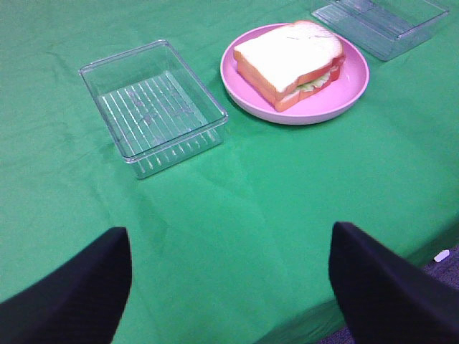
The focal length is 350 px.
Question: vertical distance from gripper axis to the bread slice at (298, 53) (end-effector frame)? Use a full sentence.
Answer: The up/down move of the end effector in its own frame that lines it up with the bread slice at (298, 53) is 31 mm up.

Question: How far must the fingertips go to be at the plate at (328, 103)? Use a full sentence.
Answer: Measured from the fingertips, the plate at (328, 103) is 415 mm away.

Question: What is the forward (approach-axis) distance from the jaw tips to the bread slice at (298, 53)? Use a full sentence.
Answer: The axial distance from the jaws to the bread slice at (298, 53) is 415 mm.

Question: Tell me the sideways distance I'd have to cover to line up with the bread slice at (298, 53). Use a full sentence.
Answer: The lateral shift required before the jaws line up with the bread slice at (298, 53) is 105 mm to the right.

